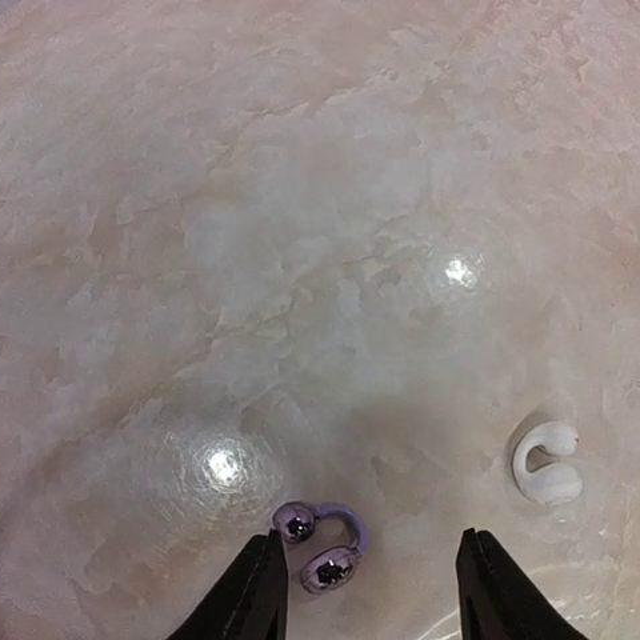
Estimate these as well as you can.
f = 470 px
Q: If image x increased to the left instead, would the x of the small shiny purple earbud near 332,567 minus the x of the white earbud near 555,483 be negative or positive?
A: Positive
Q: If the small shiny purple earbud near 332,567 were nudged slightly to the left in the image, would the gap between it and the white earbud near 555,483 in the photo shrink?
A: No
